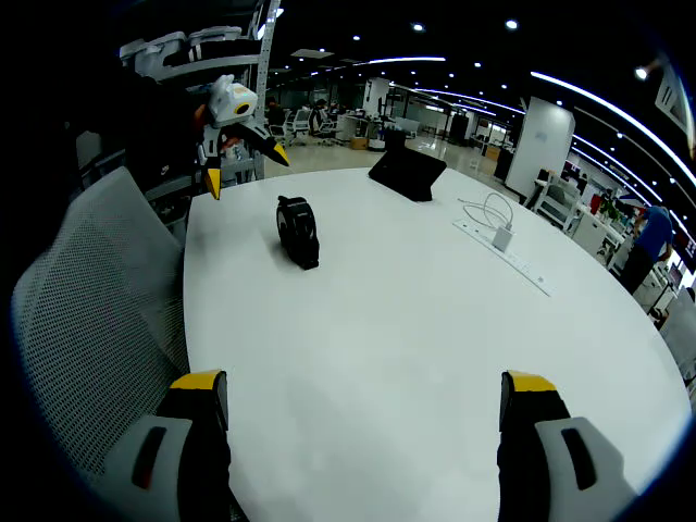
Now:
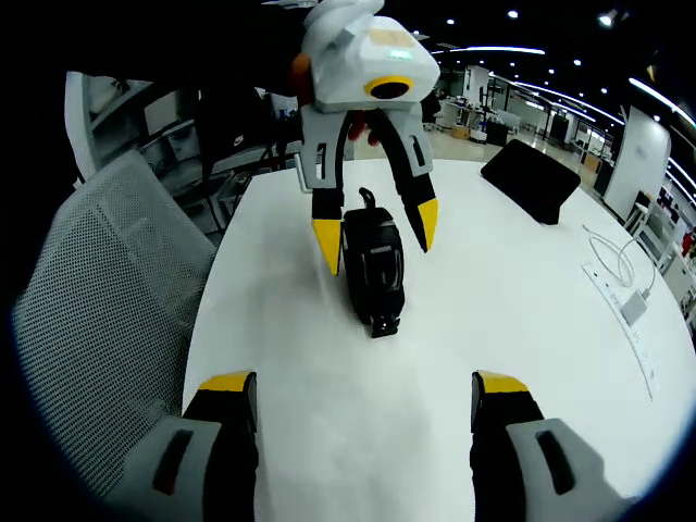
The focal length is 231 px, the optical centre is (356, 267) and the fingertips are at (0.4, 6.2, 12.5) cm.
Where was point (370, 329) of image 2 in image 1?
[302, 266]
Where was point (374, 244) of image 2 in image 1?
[298, 211]
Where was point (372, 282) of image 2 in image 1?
[300, 232]
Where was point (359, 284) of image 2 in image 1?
[292, 237]
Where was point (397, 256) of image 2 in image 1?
[311, 218]
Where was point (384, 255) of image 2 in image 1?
[304, 216]
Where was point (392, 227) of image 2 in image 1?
[306, 204]
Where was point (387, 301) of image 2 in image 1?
[310, 244]
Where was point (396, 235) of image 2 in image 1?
[309, 208]
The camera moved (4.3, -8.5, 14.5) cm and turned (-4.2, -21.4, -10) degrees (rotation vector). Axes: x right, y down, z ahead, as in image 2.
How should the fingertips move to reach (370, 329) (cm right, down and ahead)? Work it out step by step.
In image 1: (302, 266)
Lens distortion: small
With the camera's turn undone = (302, 266) rotated by (4.2, 21.4, 10) degrees = (392, 247)
Parallax in y = 247 - 329 = -82 px
Pixels from centre = 247 - 267 = -20 px
Depth = (focal length * move down - pixels from centre * move ahead) / parallax = (231 * (-8.5) - (-20) * 14.5) / (-82) = (-1963.5 - (-290)) / (-82) = -1673.5 / (-82) = 20.4 cm
Right of the camera = (x - centre x) * depth / focal length = (370 - 356) * 20.4 / 231 = 1.2 cm
Down from the camera = (y - centre y) * depth / focal length = (329 - 267) * 20.4 / 231 = 5.5 cm
From the fingertips = (right, down, depth) - fingertips = (1.2, 5.5, 20.4) - (0.4, 6.2, 12.5) = (0.8, -0.7, 7.9) cm
Between the fingers? no
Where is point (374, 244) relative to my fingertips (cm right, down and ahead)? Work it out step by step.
In image 1: (298, 211)
Lens distortion: too large to triangulate
Depth by eye ≈ 17.3 cm
Right of the camera = (x - centre x) * depth / focal length = (374 - 356) * 17.3 / 231 = 1.3 cm
Down from the camera = (y - centre y) * depth / focal length = (244 - 267) * 17.3 / 231 = -1.7 cm
From the fingertips = (right, down, depth) - fingertips = (1.3, -1.7, 17.3) - (0.4, 6.2, 12.5) = (0.9, -7.9, 4.8) cm
Between the fingers? no
